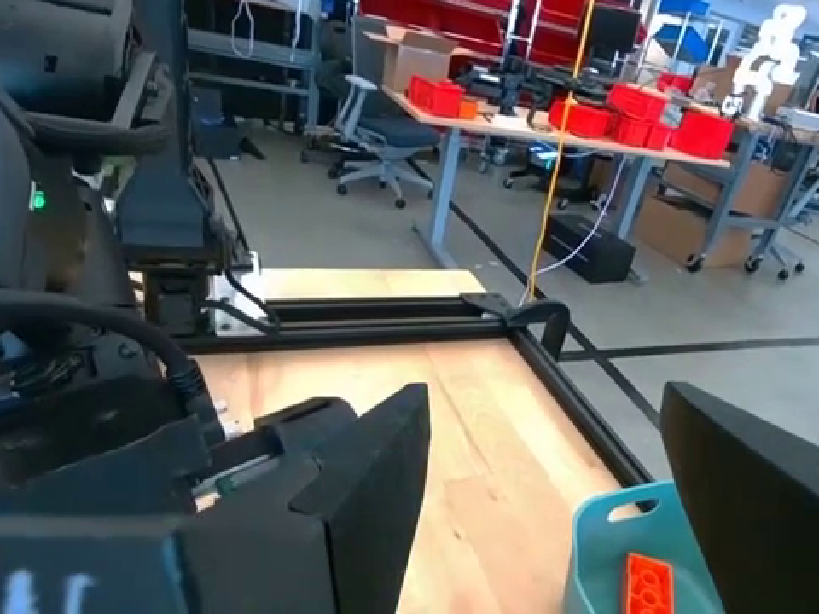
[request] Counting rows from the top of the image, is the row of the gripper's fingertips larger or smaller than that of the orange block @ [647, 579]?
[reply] smaller
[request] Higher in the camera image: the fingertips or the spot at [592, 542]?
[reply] the fingertips
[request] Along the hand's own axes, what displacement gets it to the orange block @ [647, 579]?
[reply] right 9.8 centimeters, then down 25.6 centimeters, then forward 19.7 centimeters
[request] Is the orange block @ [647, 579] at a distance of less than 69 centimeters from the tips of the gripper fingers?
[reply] yes
